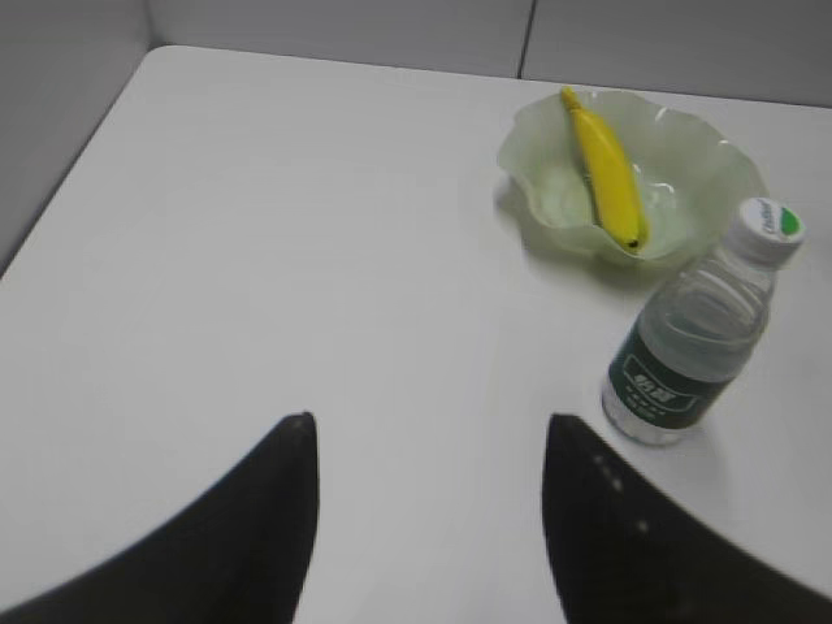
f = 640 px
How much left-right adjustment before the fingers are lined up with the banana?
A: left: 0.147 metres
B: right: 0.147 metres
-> B
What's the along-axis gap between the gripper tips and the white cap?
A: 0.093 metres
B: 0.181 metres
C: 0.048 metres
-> B
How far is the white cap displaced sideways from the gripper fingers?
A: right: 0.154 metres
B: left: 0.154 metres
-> A
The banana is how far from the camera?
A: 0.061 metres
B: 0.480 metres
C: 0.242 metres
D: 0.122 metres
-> B
